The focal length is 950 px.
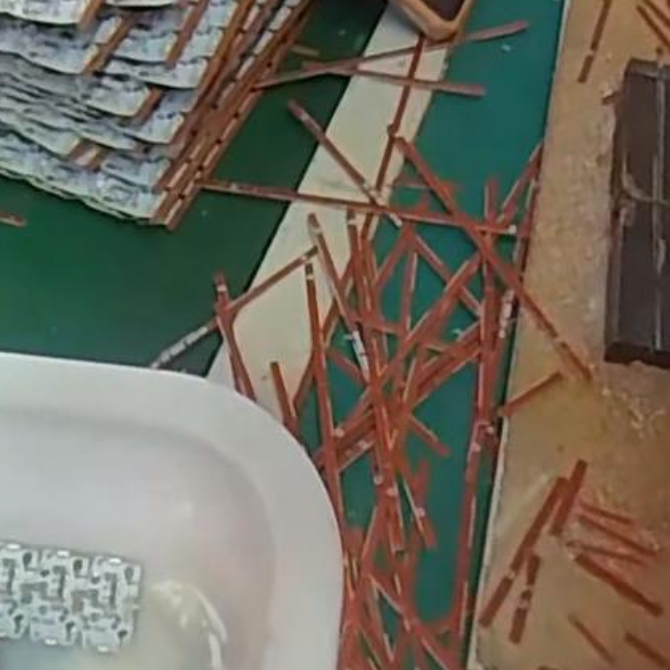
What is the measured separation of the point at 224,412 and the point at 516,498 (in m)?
0.126

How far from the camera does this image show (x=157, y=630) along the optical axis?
321 millimetres

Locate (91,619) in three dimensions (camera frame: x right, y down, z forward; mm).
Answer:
(-82, 95, 318)

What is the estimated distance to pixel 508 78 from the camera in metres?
0.447

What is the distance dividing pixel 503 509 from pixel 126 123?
0.208 m

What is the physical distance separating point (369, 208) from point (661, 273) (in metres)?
0.121

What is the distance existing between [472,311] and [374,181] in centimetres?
7.9

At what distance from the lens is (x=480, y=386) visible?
0.366 metres

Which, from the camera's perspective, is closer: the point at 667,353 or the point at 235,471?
the point at 235,471

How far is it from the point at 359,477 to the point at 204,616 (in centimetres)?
7.2

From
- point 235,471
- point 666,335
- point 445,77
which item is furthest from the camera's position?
point 445,77

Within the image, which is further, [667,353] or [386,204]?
[386,204]

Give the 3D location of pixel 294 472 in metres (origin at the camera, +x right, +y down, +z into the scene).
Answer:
(-0.011, 0.036, 0.255)

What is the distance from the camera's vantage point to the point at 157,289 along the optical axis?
0.413 metres

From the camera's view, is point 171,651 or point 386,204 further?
point 386,204

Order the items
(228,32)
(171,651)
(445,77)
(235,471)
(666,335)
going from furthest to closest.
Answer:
(445,77) → (228,32) → (666,335) → (171,651) → (235,471)

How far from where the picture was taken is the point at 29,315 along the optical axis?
407 millimetres

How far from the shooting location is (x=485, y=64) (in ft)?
1.488

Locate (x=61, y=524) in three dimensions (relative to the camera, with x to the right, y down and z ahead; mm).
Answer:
(-90, 62, 312)

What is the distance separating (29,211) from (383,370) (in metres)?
0.179

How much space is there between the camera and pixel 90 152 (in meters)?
0.397

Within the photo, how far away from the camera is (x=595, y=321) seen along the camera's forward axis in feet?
1.215

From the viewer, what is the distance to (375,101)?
0.445 metres
